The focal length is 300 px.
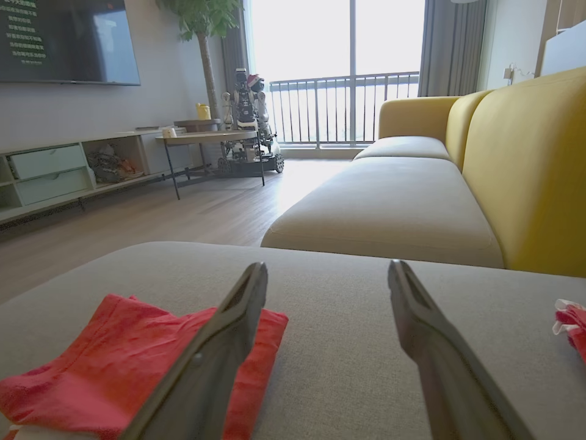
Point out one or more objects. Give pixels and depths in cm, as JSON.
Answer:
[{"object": "garment", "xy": [115, 354], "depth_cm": 29.2}]

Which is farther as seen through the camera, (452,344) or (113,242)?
(113,242)

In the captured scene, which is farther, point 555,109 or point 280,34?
point 280,34

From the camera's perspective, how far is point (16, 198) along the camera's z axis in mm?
1862

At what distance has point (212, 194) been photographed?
2519 millimetres

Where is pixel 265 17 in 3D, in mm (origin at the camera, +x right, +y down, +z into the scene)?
(-324, -2447, 3669)

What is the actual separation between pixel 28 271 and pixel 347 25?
11.790 feet

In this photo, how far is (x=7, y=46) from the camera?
6.192 feet

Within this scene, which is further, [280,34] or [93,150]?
[280,34]

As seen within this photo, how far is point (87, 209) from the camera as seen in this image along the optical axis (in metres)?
2.438

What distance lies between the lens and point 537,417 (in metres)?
0.209

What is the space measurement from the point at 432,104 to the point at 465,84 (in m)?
0.952

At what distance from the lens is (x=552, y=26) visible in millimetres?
1275

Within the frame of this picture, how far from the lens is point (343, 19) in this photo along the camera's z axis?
3364 millimetres

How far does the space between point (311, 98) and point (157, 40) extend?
68.25 inches

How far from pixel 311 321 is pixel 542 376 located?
22.2 cm

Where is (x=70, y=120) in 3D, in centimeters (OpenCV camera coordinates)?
(-161.8, -72.9, 232.2)

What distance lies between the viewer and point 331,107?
146.24 inches
